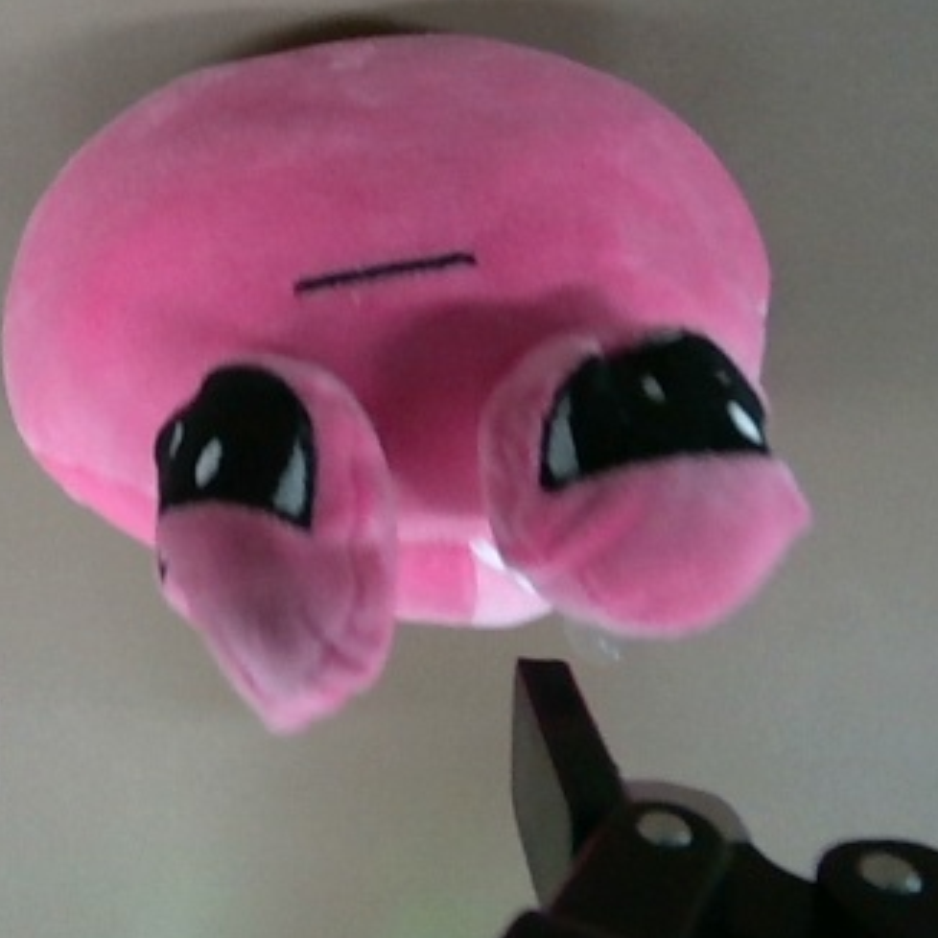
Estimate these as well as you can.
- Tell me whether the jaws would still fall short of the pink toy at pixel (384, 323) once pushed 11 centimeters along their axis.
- No
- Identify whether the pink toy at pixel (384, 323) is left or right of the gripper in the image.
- Right
